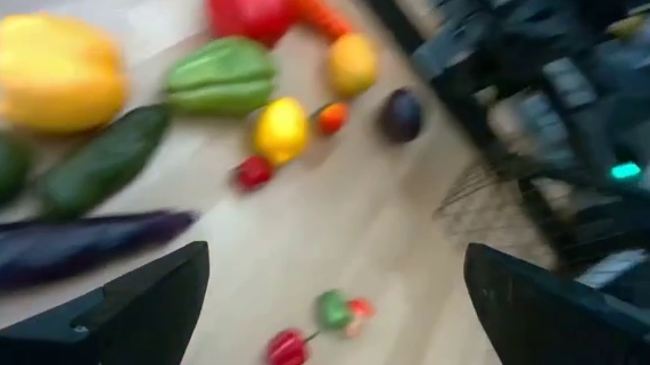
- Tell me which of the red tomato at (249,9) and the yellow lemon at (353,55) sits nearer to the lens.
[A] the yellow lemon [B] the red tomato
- B
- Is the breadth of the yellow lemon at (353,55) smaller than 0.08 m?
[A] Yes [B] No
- A
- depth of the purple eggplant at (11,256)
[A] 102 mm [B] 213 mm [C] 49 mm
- B
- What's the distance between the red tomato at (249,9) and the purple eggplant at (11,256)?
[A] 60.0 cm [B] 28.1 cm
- B
